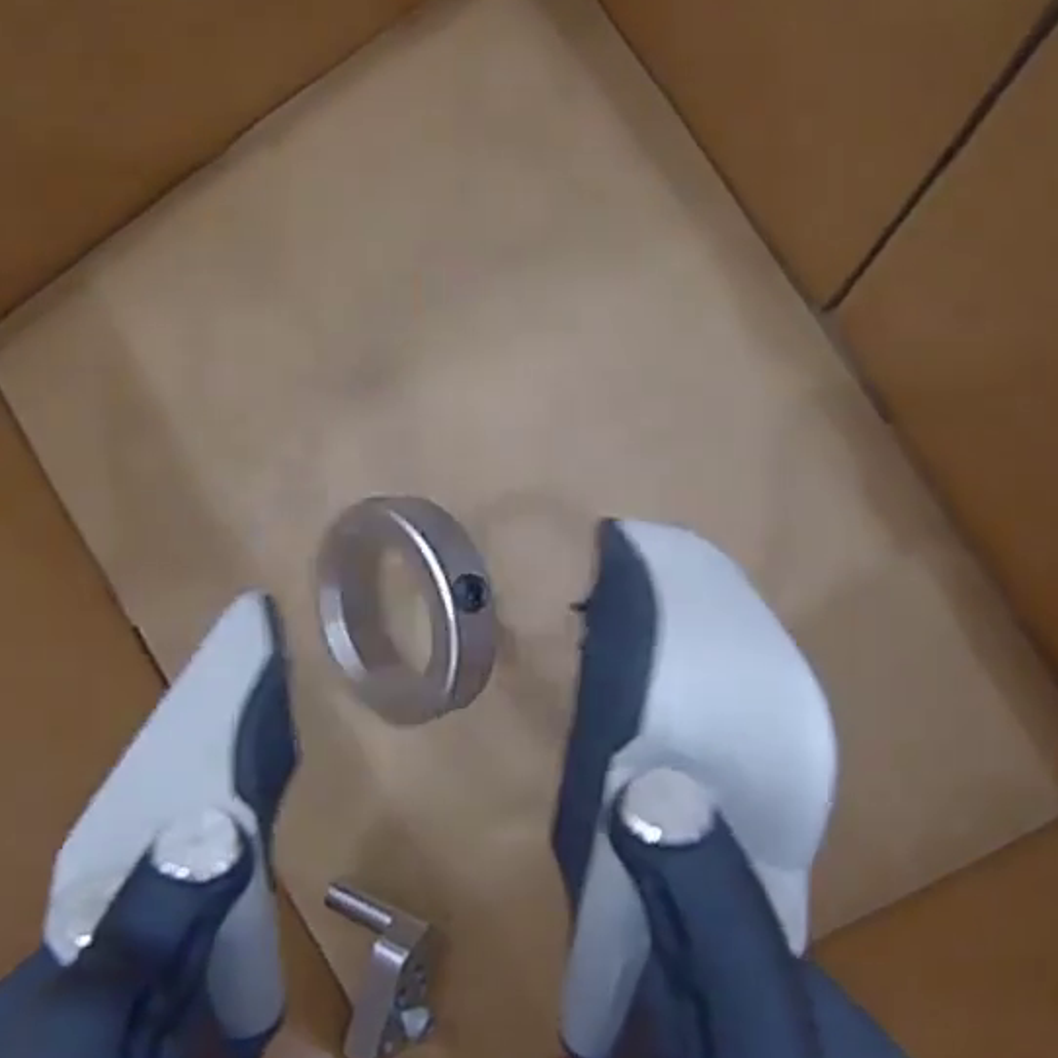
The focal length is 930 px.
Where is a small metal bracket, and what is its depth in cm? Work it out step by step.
Pixel: (393, 1008)
Edges: (379, 900), (398, 1050)
Apparent span = √((398 - 379)² + (1050 - 900)²) = 151 px
Real span ≈ 4.3 cm
Depth = focal length · real span / apparent span = 930 · 4.3 / 151 = 26.5 cm
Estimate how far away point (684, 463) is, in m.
0.261
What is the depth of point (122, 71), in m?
0.234
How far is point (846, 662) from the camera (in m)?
0.253
